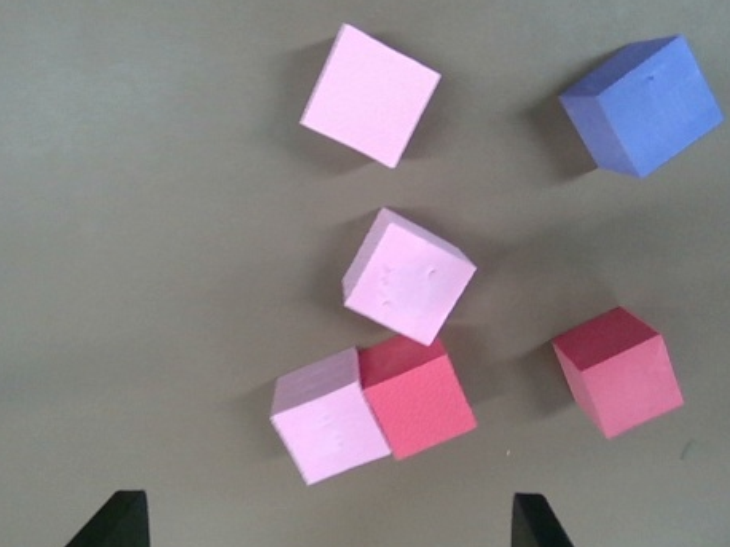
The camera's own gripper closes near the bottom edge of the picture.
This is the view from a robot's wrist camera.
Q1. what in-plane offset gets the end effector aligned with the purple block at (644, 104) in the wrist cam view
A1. Lining up the fingers on the purple block at (644, 104) means moving them 17.4 centimeters right and 15.6 centimeters up.

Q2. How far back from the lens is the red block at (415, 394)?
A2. Measured from the camera, the red block at (415, 394) is 41.3 centimeters away.

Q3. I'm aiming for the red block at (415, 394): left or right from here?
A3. With respect to the fingers, the red block at (415, 394) is located on the right.

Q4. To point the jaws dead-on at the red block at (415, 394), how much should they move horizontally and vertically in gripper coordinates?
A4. The sideways and vertical offset from the gripper's axis to the red block at (415, 394) is 4.1 centimeters right and 2.7 centimeters down.

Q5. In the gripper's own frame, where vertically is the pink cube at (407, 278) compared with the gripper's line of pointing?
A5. The up/down move of the end effector in its own frame that lines it up with the pink cube at (407, 278) is 5.2 centimeters up.

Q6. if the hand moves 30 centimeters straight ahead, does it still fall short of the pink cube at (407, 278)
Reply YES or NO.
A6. NO

